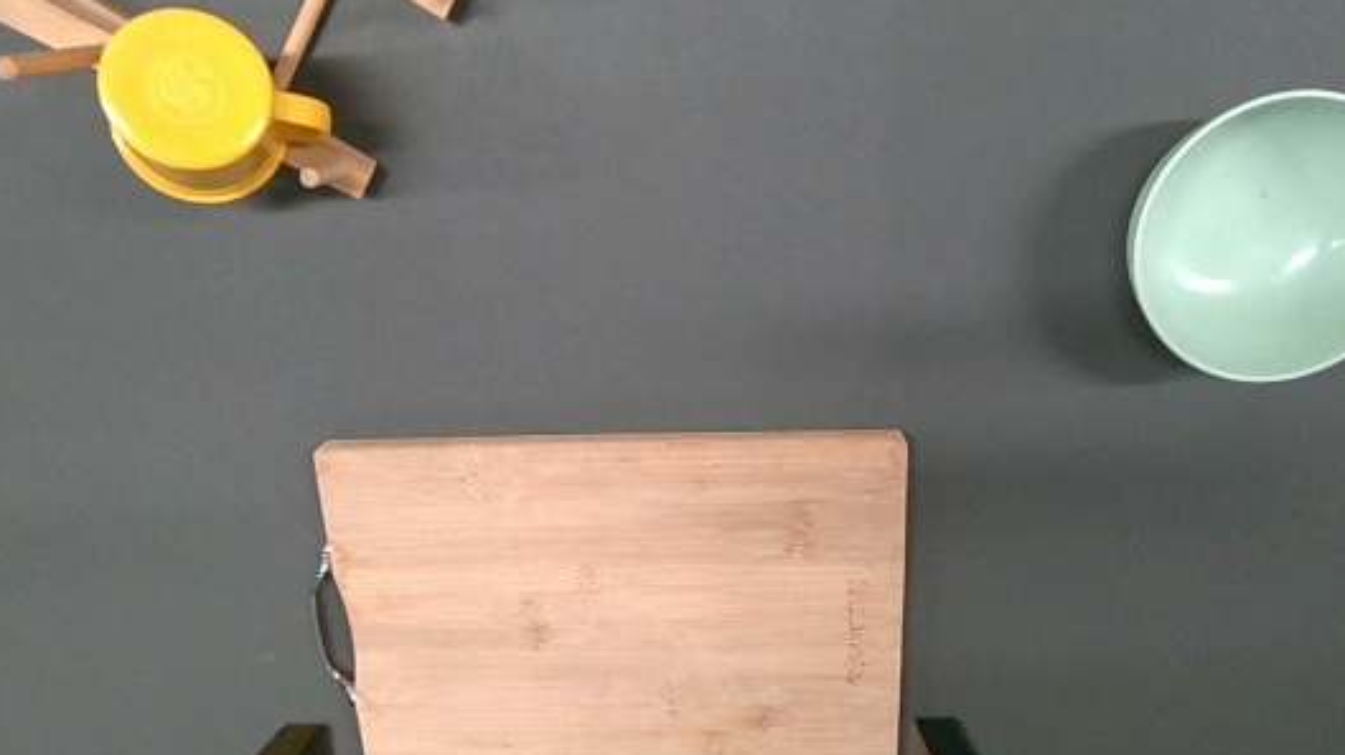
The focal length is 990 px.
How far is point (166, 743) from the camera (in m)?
0.64
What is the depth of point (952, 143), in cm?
49.9
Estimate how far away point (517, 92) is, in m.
0.50
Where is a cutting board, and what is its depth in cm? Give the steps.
Pixel: (657, 618)
Endpoints: (347, 617), (901, 617)
Span in pixels = 901 - 347 = 554 px
True span ≈ 32.7 cm
Distance from the camera = focal length · true span / span in pixels = 990 · 32.7 / 554 = 58.4 cm
